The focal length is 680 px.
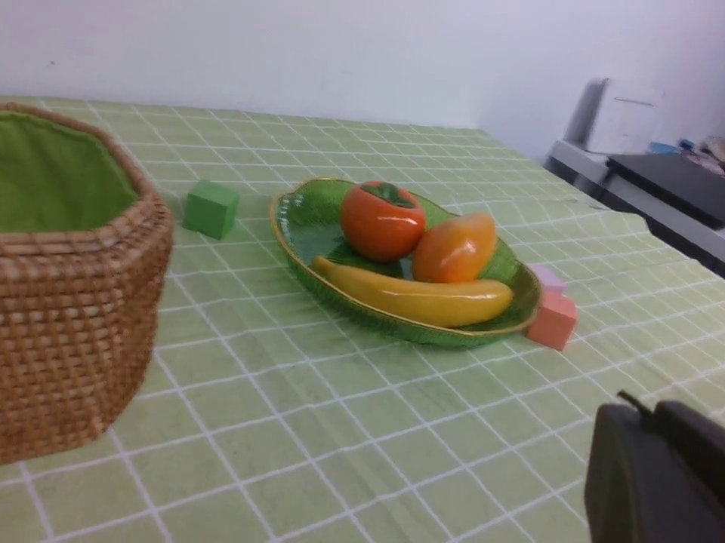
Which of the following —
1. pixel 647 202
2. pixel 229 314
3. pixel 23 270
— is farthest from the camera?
pixel 647 202

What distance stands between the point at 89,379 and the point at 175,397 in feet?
0.221

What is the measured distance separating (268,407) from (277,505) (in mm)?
70

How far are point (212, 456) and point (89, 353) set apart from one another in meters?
0.085

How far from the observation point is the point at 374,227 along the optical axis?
0.568 metres

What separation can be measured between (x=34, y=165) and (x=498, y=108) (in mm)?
827

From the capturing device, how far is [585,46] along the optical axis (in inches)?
44.81

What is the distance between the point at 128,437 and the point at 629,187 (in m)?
1.039

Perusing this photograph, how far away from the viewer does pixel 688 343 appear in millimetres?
652

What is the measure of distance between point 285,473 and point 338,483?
0.029 meters

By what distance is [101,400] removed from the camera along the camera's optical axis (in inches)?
13.26

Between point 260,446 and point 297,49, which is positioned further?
point 297,49

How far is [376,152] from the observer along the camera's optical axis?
2.786 feet

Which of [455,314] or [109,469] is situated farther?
[455,314]

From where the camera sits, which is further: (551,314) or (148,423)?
(551,314)

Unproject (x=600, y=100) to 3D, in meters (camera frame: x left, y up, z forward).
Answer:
(-0.428, 0.308, 1.228)

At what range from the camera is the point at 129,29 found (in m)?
0.698

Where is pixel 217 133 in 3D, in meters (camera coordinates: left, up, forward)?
(0.156, 0.149, 0.743)

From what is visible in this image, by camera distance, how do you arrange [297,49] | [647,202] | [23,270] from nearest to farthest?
[23,270] → [297,49] → [647,202]

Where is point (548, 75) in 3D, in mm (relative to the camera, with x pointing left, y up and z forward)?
(-307, 325, 1126)

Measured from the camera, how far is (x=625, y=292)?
713 mm

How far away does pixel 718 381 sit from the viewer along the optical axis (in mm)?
601

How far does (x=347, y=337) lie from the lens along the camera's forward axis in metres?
0.487
